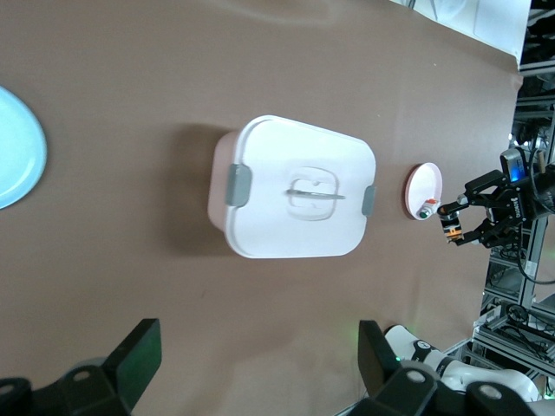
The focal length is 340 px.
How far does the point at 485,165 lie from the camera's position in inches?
51.48

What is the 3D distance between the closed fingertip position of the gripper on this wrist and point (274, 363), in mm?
748

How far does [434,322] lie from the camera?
1285mm

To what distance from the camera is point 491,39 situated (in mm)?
1167

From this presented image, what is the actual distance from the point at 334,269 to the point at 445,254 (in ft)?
1.89

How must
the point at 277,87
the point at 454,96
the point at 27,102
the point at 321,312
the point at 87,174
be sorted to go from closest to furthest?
the point at 27,102 < the point at 87,174 < the point at 277,87 < the point at 321,312 < the point at 454,96

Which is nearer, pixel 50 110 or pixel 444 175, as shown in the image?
pixel 50 110

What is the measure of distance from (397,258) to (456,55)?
2.239 feet

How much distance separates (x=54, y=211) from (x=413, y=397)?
57.9cm

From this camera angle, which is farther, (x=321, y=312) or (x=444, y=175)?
(x=444, y=175)

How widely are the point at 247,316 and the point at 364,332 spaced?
2.184ft

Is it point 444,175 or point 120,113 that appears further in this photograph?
point 444,175

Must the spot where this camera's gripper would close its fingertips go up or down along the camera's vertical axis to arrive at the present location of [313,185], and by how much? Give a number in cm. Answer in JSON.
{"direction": "up", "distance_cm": 10.9}

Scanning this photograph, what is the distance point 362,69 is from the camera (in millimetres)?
842

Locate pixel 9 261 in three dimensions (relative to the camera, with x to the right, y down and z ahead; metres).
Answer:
(-0.405, 0.074, 0.497)

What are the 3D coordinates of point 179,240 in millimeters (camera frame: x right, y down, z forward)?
(-194, 55, 643)

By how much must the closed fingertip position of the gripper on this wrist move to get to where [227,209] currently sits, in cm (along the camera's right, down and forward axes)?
(-7.2, -6.6, 36.2)

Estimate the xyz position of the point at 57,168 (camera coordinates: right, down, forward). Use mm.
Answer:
(-342, -67, 513)

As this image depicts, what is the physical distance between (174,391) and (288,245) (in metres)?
0.40

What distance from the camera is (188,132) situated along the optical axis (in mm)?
617

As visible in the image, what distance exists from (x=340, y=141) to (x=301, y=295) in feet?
1.36

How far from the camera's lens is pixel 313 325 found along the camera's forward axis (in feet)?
2.95

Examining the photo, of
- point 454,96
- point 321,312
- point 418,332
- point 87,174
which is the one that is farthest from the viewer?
point 418,332

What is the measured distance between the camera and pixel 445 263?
4.123 ft

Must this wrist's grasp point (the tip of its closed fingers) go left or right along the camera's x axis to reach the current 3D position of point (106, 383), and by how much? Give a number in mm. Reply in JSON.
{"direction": "left", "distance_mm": 42}

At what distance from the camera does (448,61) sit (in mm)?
1053

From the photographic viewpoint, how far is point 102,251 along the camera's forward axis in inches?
22.40
